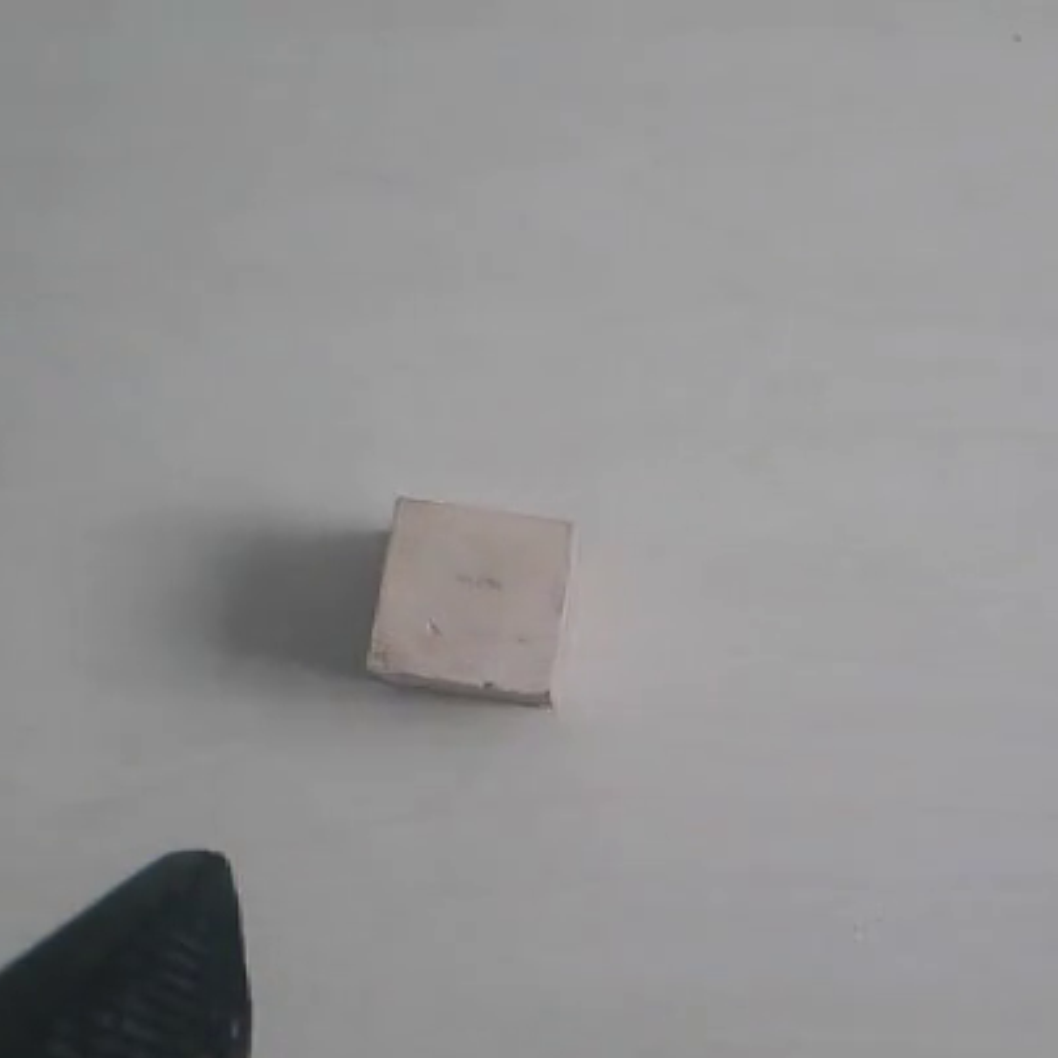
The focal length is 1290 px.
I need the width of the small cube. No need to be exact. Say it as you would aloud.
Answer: Four centimetres.
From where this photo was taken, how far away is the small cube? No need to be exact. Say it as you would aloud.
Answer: Twenty-eight centimetres.
